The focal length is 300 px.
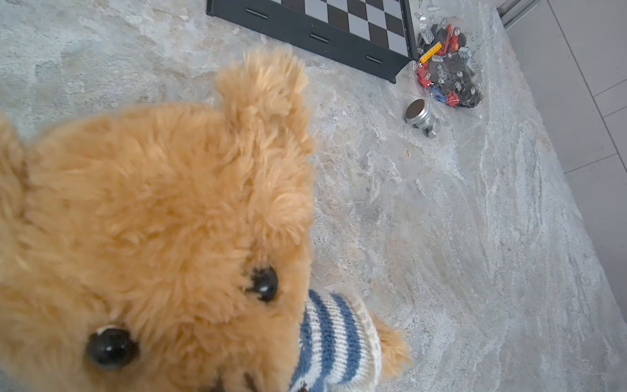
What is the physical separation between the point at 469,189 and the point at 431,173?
6.5cm

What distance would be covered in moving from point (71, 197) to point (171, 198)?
2.3 centimetres

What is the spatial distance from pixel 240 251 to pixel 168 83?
9.59 inches

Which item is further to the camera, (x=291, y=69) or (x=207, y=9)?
(x=207, y=9)

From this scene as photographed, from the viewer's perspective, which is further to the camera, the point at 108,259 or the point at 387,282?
the point at 387,282

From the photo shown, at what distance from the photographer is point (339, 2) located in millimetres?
370

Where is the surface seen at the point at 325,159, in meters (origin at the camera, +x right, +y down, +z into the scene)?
(0.009, -0.034, 0.327)

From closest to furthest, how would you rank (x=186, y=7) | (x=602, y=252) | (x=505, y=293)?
(x=186, y=7), (x=505, y=293), (x=602, y=252)

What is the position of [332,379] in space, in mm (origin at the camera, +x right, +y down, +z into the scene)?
(9, 84, 140)

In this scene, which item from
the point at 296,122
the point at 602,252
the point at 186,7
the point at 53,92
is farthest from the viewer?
the point at 602,252

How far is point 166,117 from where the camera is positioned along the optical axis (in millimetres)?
78

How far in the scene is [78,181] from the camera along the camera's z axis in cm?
6.2

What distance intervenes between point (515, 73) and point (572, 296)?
14.22 inches

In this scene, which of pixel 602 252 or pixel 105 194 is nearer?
pixel 105 194

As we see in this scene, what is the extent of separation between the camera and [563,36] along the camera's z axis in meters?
0.652

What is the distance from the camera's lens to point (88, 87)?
226 millimetres

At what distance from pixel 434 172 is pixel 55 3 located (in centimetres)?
42.7

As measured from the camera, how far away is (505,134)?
1.737ft

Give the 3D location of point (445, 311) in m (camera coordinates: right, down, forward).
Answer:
(0.137, 0.118, 0.337)

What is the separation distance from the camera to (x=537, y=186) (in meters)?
0.522

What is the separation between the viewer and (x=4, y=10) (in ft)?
0.699

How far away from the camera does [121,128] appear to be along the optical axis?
71mm

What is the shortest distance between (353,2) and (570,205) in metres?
0.452
